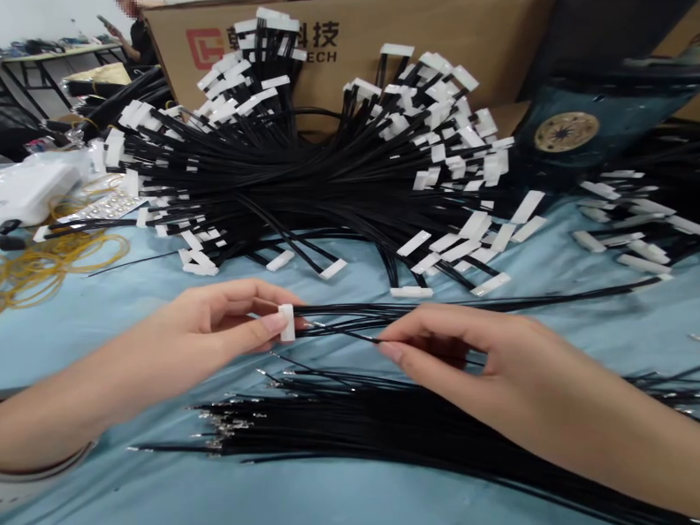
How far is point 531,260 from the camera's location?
0.28m

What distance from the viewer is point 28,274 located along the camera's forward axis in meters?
0.20

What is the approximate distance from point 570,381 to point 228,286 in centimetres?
15.4

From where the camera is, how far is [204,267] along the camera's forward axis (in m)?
0.22

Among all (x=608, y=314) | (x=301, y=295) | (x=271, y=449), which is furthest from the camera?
(x=608, y=314)

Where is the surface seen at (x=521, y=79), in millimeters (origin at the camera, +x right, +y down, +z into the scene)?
(152, -223, 298)

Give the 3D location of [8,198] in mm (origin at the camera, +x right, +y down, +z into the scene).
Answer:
(-351, -89, 216)

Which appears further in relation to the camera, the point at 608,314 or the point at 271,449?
the point at 608,314

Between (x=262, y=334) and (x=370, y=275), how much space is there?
12.4 cm

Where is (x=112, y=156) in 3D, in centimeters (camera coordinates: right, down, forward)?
(-17.8, -10.8, 17.6)

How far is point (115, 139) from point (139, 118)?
4.9 centimetres

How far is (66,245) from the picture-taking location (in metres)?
0.22

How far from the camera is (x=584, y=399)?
120 mm

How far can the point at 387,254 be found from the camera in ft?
0.82

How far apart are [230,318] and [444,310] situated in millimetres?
127

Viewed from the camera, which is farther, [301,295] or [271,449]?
[301,295]

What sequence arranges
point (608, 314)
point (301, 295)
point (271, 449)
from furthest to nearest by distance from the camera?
point (608, 314) → point (301, 295) → point (271, 449)

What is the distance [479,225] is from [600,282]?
11.7 cm

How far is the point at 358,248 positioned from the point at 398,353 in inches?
5.48

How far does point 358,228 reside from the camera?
248mm

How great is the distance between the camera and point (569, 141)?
254 millimetres

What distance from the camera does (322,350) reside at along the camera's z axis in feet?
0.61
